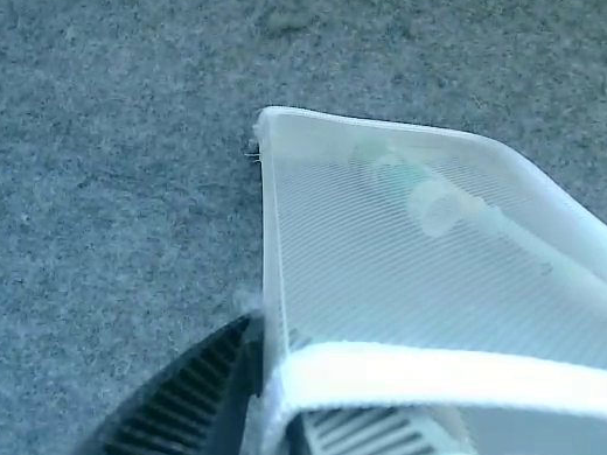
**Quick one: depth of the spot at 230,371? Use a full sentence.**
Looking through the camera, the spot at 230,371 is about 10.6 centimetres away.

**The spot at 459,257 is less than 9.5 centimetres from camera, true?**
Nope

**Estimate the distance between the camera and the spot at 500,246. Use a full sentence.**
From the viewpoint of this photo, the spot at 500,246 is 23.1 centimetres away.

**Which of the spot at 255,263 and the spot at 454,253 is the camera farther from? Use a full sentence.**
For the spot at 255,263 versus the spot at 454,253, the deeper object is the spot at 255,263.

